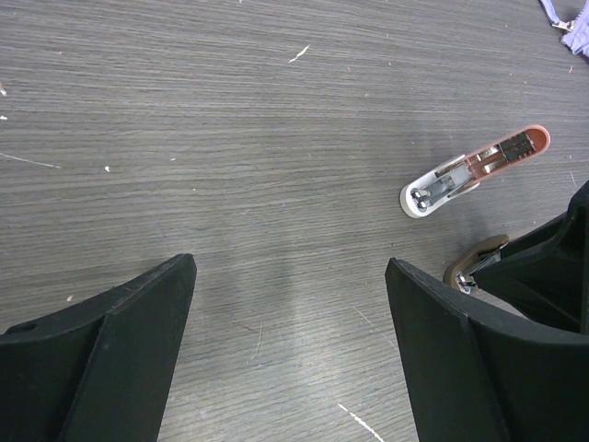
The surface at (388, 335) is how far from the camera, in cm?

Approx. 25.0 centimetres

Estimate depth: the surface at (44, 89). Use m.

Approx. 0.199 metres

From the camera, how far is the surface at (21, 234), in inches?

Approx. 7.2 inches

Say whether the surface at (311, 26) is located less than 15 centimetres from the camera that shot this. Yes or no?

No

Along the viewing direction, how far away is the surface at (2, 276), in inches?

Approx. 6.9 inches

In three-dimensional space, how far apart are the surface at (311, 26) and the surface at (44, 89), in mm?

Approx. 189 millimetres

